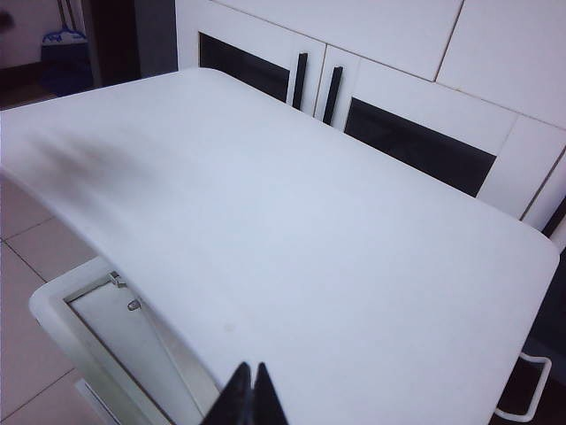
The range from the camera to the point at 248,243 is 17.9 in.
Relative to the camera, the point at 214,238 sits at a depth of 17.9 in.
From the camera's viewpoint, the farther of the point at 491,210 and the point at 546,280 is the point at 491,210.
Looking through the camera, the point at 522,231 is about 21.5 in away.
From the point at 491,210 to the point at 522,231 it is 1.9 in.
From the viewpoint of this photo, the point at 233,261 is 16.9 in away.
The depth of the point at 375,375 is 13.7 in.
